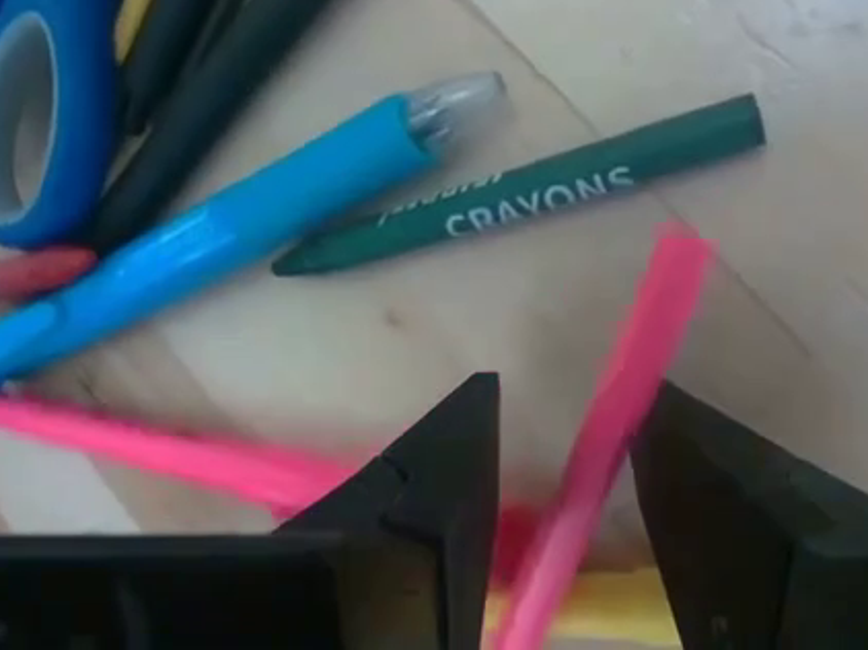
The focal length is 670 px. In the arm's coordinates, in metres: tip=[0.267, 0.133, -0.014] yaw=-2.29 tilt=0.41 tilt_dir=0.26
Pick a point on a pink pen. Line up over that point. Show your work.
Pink pen: at (636, 354)
Where the gripper would land: (574, 391)
Error right in the picture: about 0.012 m
Error up in the picture: about 0.009 m
Picture right, in the arm's axes = (cos(yaw), sin(yaw)) = (cos(-2.29), sin(-2.29)) = (-0.659, -0.752)
Picture up, in the arm's axes = (-sin(yaw), cos(yaw)) = (0.752, -0.659)
Move = error right * picture right + error up * picture up = 0.012 * (-0.659, -0.752) + 0.009 * (0.752, -0.659) = (-0.001, -0.015) m
Target = tip + move = (0.267, 0.133) + (-0.001, -0.015) = (0.266, 0.118) m
Distance to move = sqrt((-0.001)^2 + (-0.015)^2) = 0.015 m
Lined up before the move (within 0.02 m)? 0.015 < 0.02, so yes
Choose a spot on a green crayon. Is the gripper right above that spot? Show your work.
Green crayon: at (523, 188)
Where the gripper would land: (574, 391)
Error right in the picture: about -0.007 m
Error up in the picture: about 0.034 m
Picture right, in the arm's axes = (cos(yaw), sin(yaw)) = (cos(-2.29), sin(-2.29)) = (-0.659, -0.752)
Picture up, in the arm's axes = (-sin(yaw), cos(yaw)) = (0.752, -0.659)
Move = error right * picture right + error up * picture up = -0.007 * (-0.659, -0.752) + 0.034 * (0.752, -0.659) = (0.030, -0.017) m
Target = tip + move = (0.267, 0.133) + (0.030, -0.017) = (0.297, 0.116) m
Distance to move = sqrt(0.030^2 + (-0.017)^2) = 0.034 m
Lined up (within 0.02 m)? 0.034 >= 0.02, so no
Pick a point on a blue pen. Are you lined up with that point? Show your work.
Blue pen: at (196, 219)
Where the gripper would land: (574, 391)
Error right in the picture: about -0.068 m
Error up in the picture: about 0.029 m
Picture right, in the arm's axes = (cos(yaw), sin(yaw)) = (cos(-2.29), sin(-2.29)) = (-0.659, -0.752)
Picture up, in the arm's axes = (-sin(yaw), cos(yaw)) = (0.752, -0.659)
Move = error right * picture right + error up * picture up = -0.068 * (-0.659, -0.752) + 0.029 * (0.752, -0.659) = (0.067, 0.032) m
Target = tip + move = (0.267, 0.133) + (0.067, 0.032) = (0.334, 0.165) m
Distance to move = sqrt(0.067^2 + 0.032^2) = 0.074 m
Lined up (within 0.02 m)? 0.074 >= 0.02, so no
